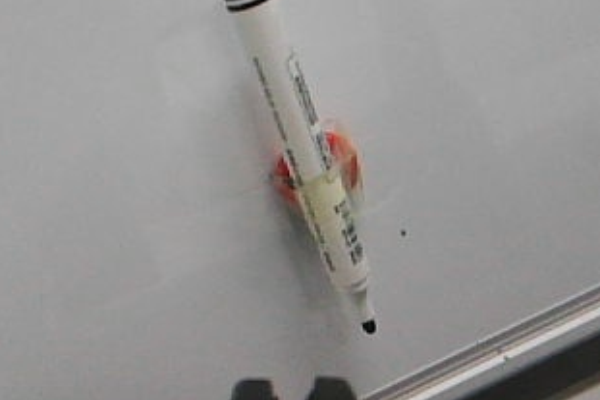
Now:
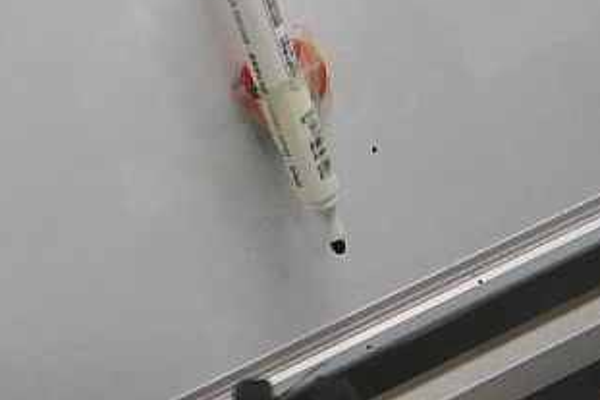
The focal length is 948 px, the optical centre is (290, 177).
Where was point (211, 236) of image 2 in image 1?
[248, 316]
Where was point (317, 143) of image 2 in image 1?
[349, 231]
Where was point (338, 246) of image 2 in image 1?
[369, 326]
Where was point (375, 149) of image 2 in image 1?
[404, 233]
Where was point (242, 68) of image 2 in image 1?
[278, 160]
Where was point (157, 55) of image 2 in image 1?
[199, 148]
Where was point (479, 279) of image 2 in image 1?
[504, 355]
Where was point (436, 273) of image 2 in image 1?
[464, 349]
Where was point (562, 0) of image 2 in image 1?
[581, 91]
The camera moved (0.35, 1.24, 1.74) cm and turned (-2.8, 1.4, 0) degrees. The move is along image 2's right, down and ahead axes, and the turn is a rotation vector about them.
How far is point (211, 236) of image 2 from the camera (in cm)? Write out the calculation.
Match in image 1: (248, 316)
Lens distortion: small
Corrected for the turn = (248, 316) rotated by (2.8, -1.4, 0) degrees = (225, 269)
Disparity in y = 269 − 236 = 33 px
Pixels from centre = 269 − 177 = 92 px
Depth = (focal length × move down − pixels from centre × move ahead) / disparity = (948 × 1.24 − 92 × 1.74) / 33 = (1175.52 − 160.08) / 33 = 1015.44 / 33 = 30.8 cm
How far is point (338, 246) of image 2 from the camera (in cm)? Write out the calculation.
Match in image 1: (369, 326)
Lens distortion: small
Corrected for the turn = (369, 326) rotated by (2.8, -1.4, 0) degrees = (345, 279)
Disparity in y = 279 − 246 = 33 px
Pixels from centre = 279 − 177 = 102 px
Depth = (focal length × move down − pixels from centre × move ahead) / disparity = (948 × 1.24 − 102 × 1.74) / 33 = (1175.52 − 177.48) / 33 = 998.04 / 33 = 30.2 cm
